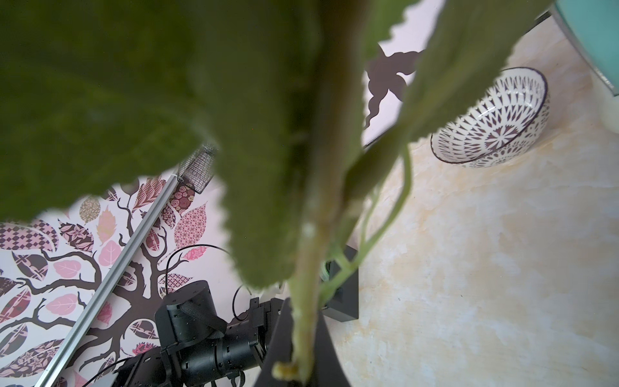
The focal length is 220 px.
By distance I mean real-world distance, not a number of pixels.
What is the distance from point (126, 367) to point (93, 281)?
437 mm

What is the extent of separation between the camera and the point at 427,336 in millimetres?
255

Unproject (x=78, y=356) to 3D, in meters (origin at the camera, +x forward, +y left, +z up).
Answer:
(0.551, 0.568, -0.406)

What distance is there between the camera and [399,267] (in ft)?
1.100

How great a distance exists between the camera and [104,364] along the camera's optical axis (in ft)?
1.860

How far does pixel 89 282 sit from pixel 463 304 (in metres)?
0.855

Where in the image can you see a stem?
(303, 268)

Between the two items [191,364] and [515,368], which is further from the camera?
[191,364]

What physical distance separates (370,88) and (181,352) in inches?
23.01

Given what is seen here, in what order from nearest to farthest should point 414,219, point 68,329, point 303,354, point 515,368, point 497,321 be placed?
point 303,354 < point 515,368 < point 497,321 < point 414,219 < point 68,329

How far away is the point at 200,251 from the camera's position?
750 millimetres

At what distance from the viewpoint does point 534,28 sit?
317 millimetres

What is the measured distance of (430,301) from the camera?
0.271 metres

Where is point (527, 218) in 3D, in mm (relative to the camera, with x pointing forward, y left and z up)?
(224, -234, -31)

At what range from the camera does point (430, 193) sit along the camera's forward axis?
1.147 feet

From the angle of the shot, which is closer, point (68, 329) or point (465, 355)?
point (465, 355)

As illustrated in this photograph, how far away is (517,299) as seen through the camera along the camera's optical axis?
203mm

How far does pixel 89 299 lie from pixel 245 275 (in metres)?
0.808
